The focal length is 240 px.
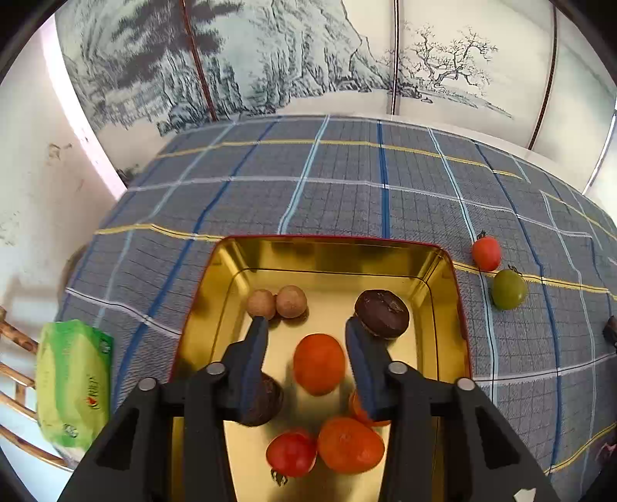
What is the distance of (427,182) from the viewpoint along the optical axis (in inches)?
10.68

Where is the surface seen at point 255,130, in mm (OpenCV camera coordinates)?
(-99, -254, 401)

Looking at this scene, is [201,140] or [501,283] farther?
[201,140]

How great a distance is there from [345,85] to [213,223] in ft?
1.63

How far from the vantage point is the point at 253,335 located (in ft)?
0.30

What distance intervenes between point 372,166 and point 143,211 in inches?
13.42

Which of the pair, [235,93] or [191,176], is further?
[235,93]

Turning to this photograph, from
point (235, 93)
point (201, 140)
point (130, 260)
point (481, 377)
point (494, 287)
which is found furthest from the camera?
point (235, 93)

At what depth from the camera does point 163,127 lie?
0.54 meters

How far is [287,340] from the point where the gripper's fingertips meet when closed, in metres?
0.05

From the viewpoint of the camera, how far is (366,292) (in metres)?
0.16

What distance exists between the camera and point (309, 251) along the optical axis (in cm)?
17.8

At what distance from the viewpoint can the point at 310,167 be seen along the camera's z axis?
0.30 metres

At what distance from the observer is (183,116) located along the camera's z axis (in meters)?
0.52

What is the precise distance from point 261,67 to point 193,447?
659mm

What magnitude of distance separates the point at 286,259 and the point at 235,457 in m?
0.16

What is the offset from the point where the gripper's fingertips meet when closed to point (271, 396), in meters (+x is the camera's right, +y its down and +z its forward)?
(-0.022, 0.049, 0.001)

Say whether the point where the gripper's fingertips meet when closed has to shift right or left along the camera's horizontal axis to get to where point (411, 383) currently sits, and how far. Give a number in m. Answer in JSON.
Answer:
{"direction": "right", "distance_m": 0.033}

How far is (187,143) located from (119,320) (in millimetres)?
400

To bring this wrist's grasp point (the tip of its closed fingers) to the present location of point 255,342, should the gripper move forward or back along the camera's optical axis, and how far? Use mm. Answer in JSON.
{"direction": "back", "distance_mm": 42}

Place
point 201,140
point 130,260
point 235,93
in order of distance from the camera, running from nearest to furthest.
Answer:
point 130,260 → point 201,140 → point 235,93

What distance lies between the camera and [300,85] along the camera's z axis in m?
0.48

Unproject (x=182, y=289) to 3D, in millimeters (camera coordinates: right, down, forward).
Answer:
(-121, 27, 208)

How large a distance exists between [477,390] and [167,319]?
0.23 m

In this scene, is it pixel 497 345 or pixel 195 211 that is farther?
pixel 195 211

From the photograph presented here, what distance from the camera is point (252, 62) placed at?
417mm

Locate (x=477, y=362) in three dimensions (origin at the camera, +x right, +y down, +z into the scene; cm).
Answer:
(13.9, 8.1, 14.4)
